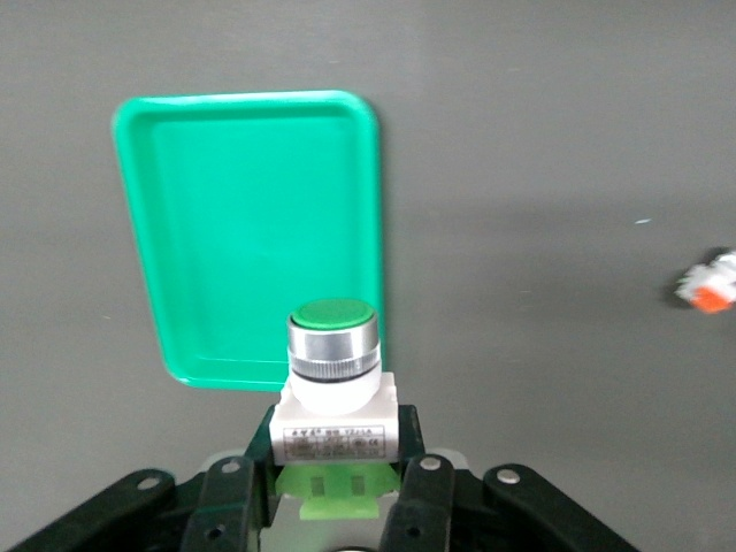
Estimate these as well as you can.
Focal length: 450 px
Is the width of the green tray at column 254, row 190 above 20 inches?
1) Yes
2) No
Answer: 2
